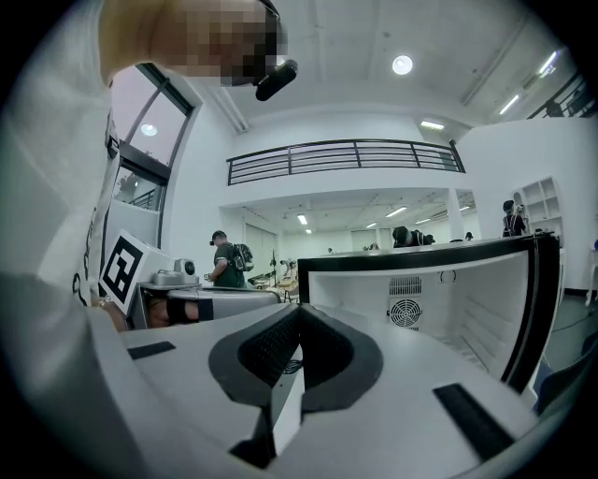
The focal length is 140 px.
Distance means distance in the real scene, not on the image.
I want to know how far the spot at (194,214) is from the spot at (177,253). No need to be exact.
Close to 0.8 m.
Estimate depth: the spot at (175,195). No need to be exact.
Close to 1.8 m.
distance from camera to the spot at (312,172)? No need to be exact.
Its depth is about 2.7 m.
Estimate the distance between the camera and the spot at (177,253). No need to be exact.
That's 1.9 m.
Does the spot at (362,244) appear deeper in the image than the spot at (194,214)?
Yes.
Please give distance of the spot at (362,244) from the spot at (312,172). No need to be exact.
About 3.3 m.
